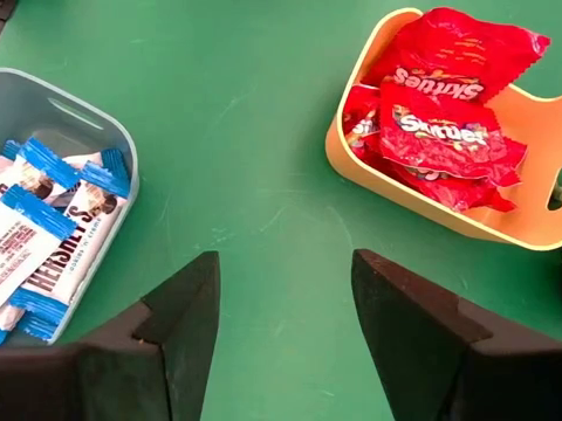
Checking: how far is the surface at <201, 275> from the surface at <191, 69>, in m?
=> about 0.216 m
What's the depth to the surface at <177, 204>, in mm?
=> about 252 mm
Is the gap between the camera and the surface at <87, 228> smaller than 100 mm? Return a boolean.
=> false
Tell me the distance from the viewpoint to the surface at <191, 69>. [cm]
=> about 26.4 cm
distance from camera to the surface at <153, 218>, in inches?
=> about 9.8 in
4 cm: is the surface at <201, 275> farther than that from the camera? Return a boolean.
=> true
